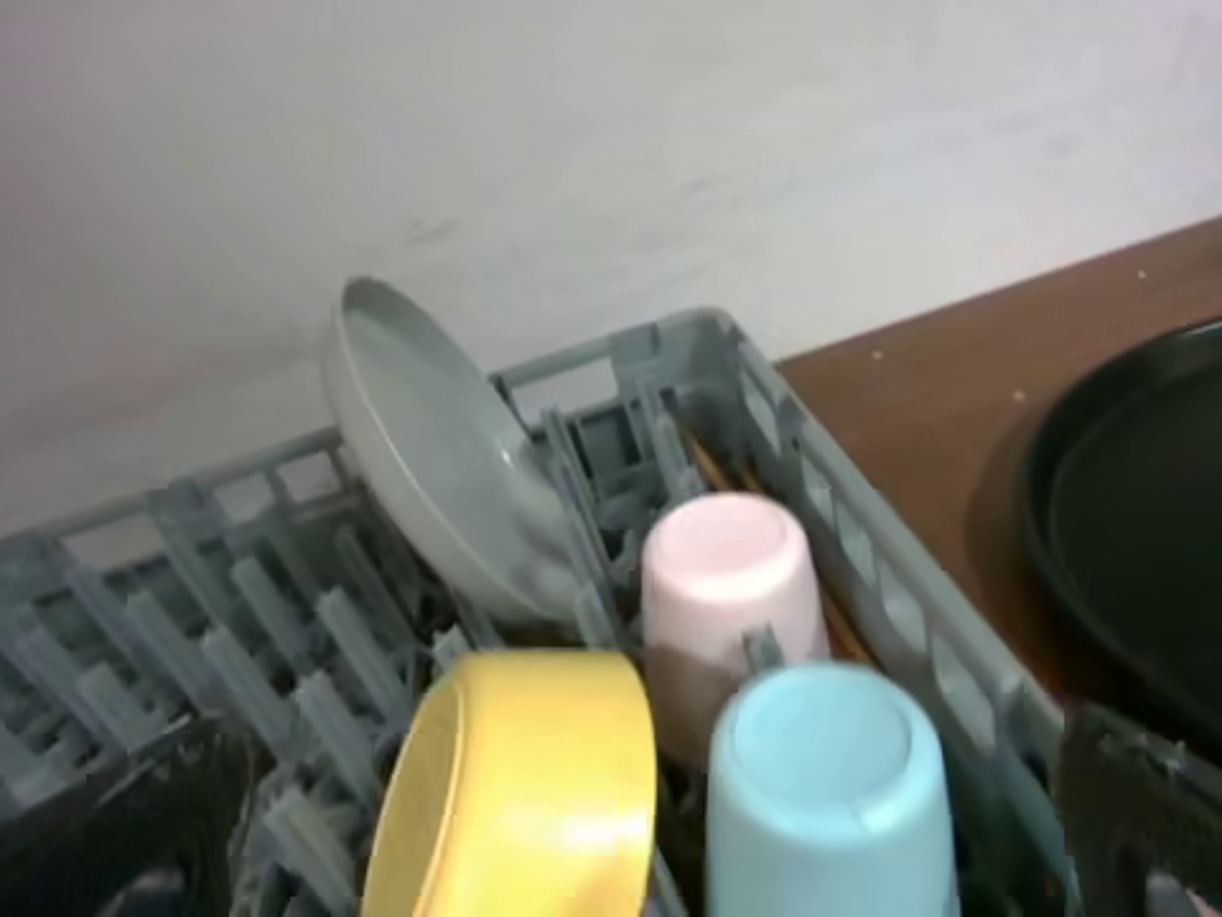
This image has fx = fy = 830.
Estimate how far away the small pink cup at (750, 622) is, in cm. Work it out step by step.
True size ≈ 6.3 cm
Edges: (644, 642), (822, 610)
Size in pixels = √((822 − 644)² + (642 − 610)²) = 181 px
Distance from the camera = focal length × true size / size in pixels = 830 × 6.3 / 181 = 28.9 cm
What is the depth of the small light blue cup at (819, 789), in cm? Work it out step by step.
True size ≈ 5.6 cm
Edges: (711, 789), (945, 789)
Size in pixels = 945 − 711 = 234 px
Distance from the camera = focal length × true size / size in pixels = 830 × 5.6 / 234 = 19.9 cm
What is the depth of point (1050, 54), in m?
0.561
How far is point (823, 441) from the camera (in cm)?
33.6
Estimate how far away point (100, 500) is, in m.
0.591
